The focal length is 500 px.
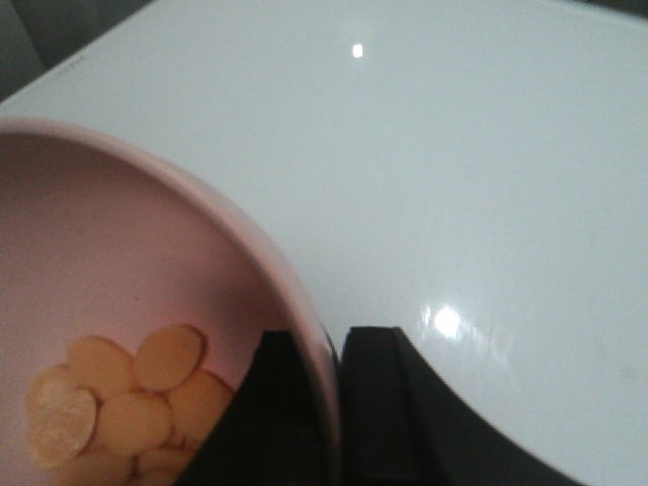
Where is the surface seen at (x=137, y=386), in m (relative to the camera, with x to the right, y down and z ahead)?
(-0.055, 0.047, 0.151)

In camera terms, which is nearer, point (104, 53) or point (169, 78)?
point (169, 78)

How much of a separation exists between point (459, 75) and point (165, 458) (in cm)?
50.7

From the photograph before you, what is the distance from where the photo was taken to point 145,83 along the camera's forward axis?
0.59 meters

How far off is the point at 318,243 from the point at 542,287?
0.589 feet

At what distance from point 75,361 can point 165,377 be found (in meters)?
0.03

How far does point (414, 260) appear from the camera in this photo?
40.7 centimetres

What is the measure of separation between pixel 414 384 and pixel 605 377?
0.31 m

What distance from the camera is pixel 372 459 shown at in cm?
7.8

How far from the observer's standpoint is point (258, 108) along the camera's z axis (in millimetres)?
545

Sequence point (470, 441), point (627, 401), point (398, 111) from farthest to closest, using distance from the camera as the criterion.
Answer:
point (398, 111), point (627, 401), point (470, 441)

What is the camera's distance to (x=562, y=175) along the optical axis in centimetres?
45.0

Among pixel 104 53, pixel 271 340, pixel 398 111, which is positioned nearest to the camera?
pixel 271 340

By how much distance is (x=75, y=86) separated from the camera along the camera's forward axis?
599mm

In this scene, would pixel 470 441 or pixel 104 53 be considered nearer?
pixel 470 441

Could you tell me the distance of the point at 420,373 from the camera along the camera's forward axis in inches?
3.78

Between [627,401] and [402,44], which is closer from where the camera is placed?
[627,401]

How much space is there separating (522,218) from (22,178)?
0.39 meters

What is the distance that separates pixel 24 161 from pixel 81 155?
0.01 metres

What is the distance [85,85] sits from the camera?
0.60 metres

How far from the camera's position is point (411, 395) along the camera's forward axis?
90mm

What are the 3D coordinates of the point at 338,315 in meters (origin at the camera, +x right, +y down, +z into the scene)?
(0.013, 0.065, 0.383)

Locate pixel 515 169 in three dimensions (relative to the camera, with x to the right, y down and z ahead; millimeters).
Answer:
(178, -57, 459)
